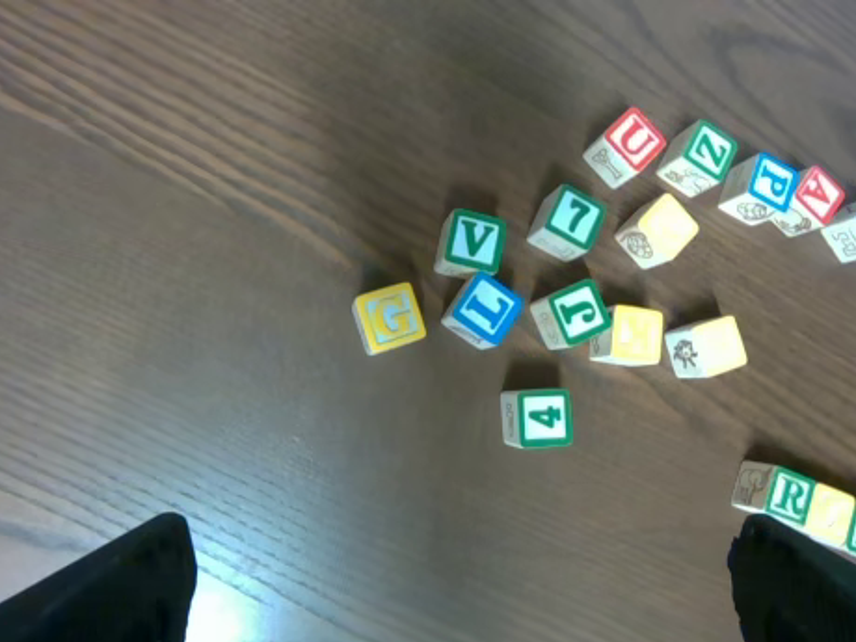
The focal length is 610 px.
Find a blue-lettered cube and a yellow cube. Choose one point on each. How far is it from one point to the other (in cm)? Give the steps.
Blue-lettered cube: pixel (484, 309), depth ≈ 32.2 cm
Yellow cube: pixel (626, 345), depth ≈ 33.9 cm
Difference in the image plane ≈ 8.2 cm
Depth difference = 33.9 - 32.2 = 1.7 cm
Total distance = sqrt(difference in the image plane^2 + depth difference^2) = sqrt(8.2^2 + 1.7^2) = 8.4 cm
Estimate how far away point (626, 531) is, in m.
0.361
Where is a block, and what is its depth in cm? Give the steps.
Location: (659, 231)
Edges: (632, 258), (682, 208)
Span in pixels = sqrt((682 - 632)^2 + (258 - 208)^2) = 71 px
Real span ≈ 4.0 cm
Depth = focal length * real span / span in pixels = 610 * 4.0 / 71 = 34.4 cm
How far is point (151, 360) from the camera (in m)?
0.312
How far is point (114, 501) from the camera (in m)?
0.302
